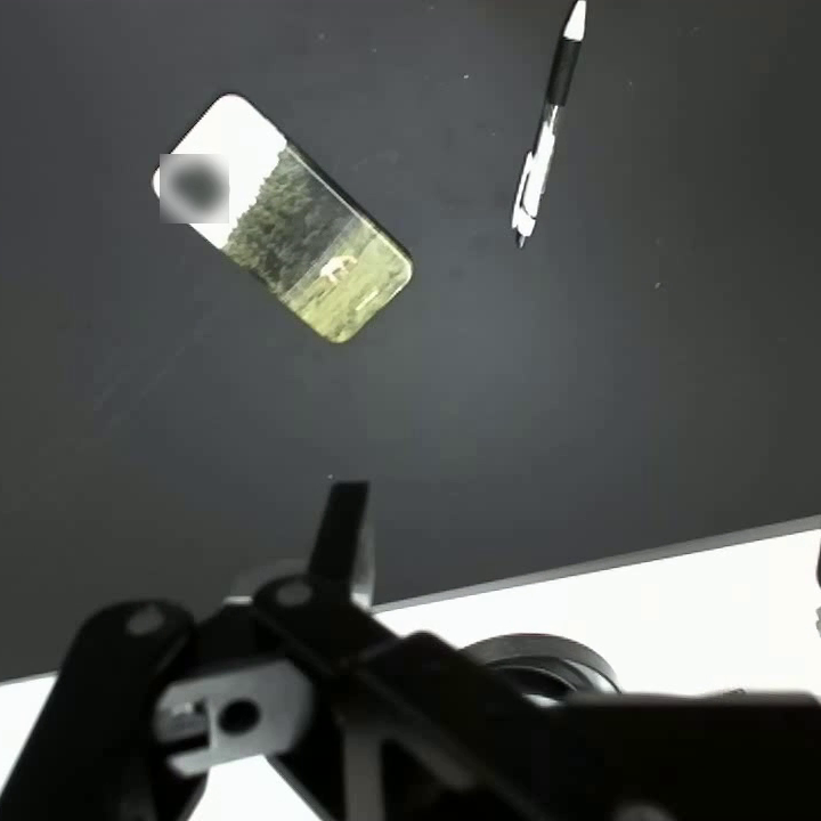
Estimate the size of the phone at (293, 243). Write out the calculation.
Real size: about 14.9 cm
Edge pixels: (183, 138), (371, 318)
Size in the image = sqrt((371 - 183)^2 + (318 - 138)^2) = 260 px
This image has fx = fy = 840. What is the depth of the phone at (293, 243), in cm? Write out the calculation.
Distance = focal length * real size / size in the image = 840 * 14.9 / 260 = 48.1 cm
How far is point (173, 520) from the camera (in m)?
0.61
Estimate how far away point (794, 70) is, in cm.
48.4
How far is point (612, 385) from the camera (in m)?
0.58
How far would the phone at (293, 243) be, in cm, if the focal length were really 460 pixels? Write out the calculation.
Distance = focal length * real size / size in the image = 460 * 14.9 / 260 = 26.4 cm
